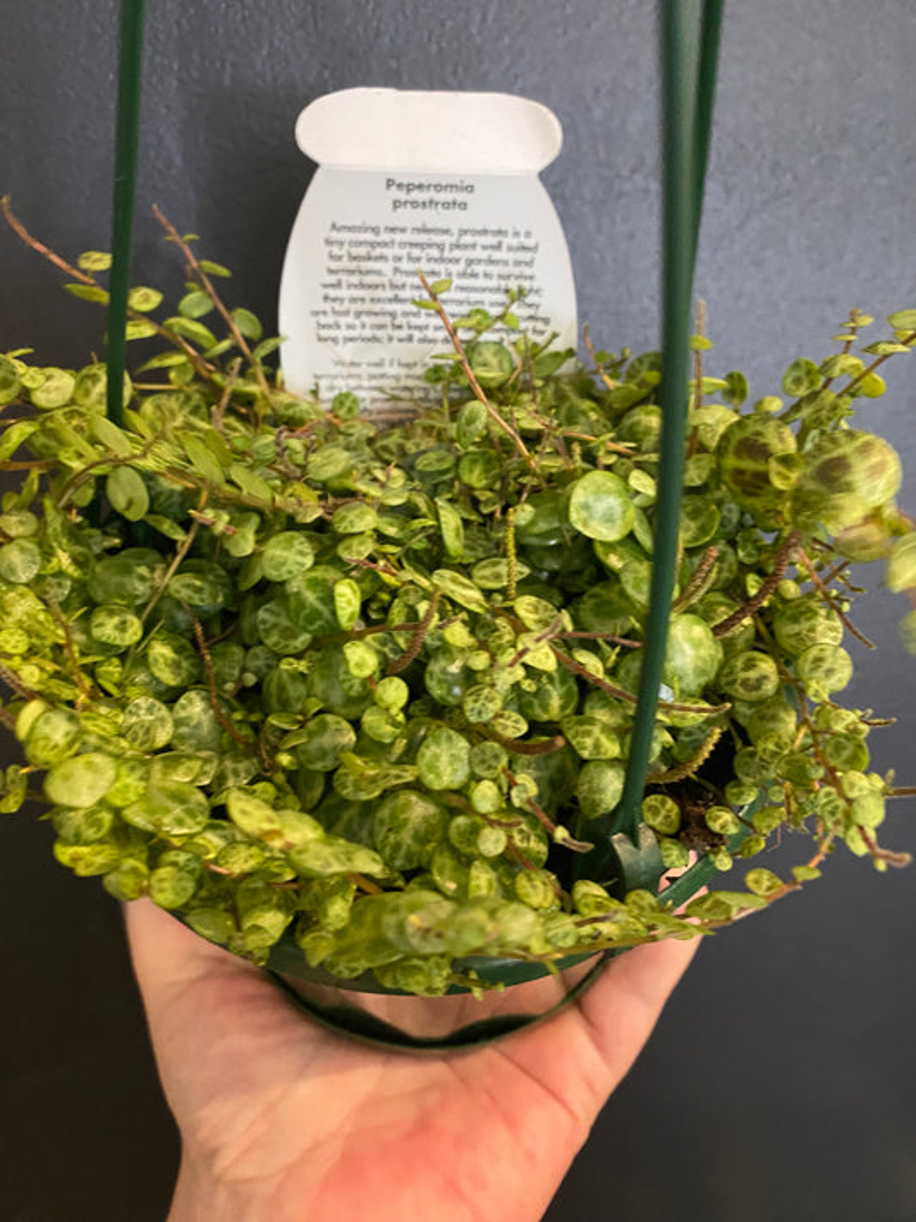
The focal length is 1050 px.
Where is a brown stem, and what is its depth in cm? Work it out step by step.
Location: (213, 298)
Endpoints: (155, 205), (270, 392)
Span in the image = √((270 - 155)² + (392 - 205)²) = 220 px
Real span ≈ 5.1 cm
Distance = focal length × real span / span in the image = 1050 × 5.1 / 220 = 24.3 cm
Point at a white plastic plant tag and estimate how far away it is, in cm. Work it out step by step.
Location: (411, 227)
Endpoints: (291, 389), (525, 100)
Span in the image = √((525 - 291)² + (389 - 100)²) = 372 px
Real span ≈ 8.7 cm
Distance = focal length × real span / span in the image = 1050 × 8.7 / 372 = 24.6 cm
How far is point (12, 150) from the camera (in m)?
0.26
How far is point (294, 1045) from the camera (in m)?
0.26
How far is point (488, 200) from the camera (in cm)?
24.3
